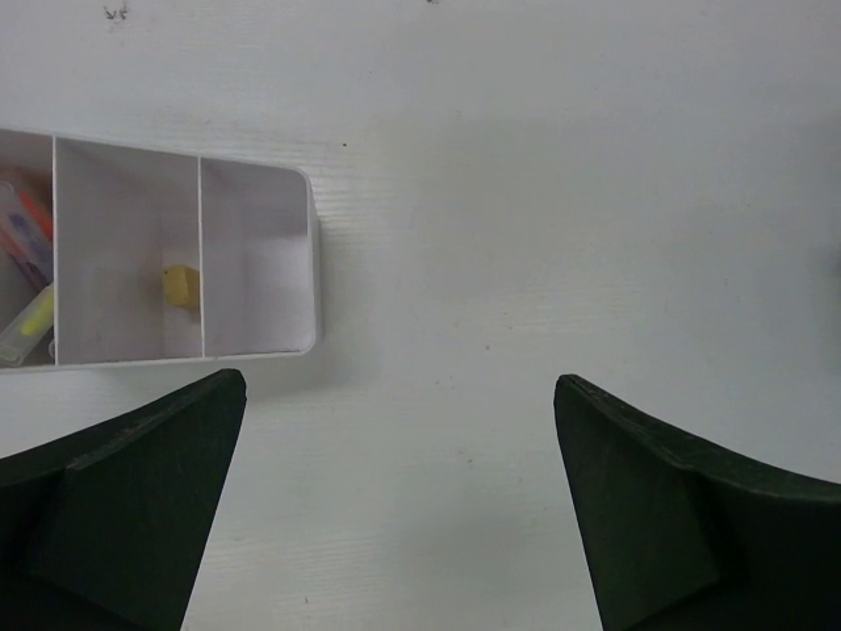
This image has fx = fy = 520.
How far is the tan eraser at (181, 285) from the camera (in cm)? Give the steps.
Actual size ≈ 2.2 cm
Opposite edges: (181, 266), (181, 306)
Size in the image = 306 − 266 = 40 px
Depth = focal length × actual size / size in the image = 520 × 2.2 / 40 = 28.6 cm
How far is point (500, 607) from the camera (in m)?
0.325
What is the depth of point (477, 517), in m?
0.326
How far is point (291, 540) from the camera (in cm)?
31.3
